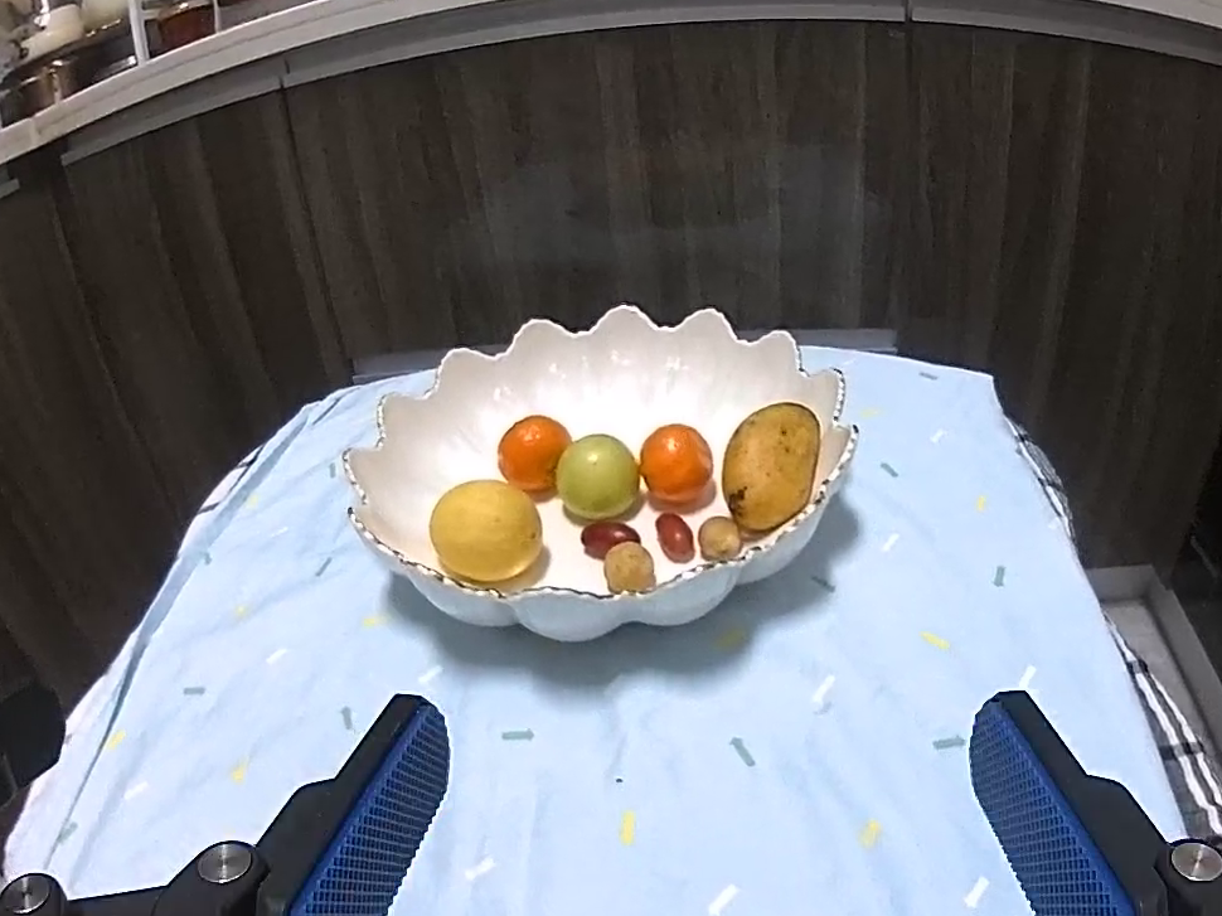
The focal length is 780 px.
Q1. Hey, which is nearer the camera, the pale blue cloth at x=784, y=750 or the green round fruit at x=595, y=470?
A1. the pale blue cloth

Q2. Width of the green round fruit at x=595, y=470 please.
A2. 4.7 cm

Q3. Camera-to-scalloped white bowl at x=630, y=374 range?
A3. 52.4 cm

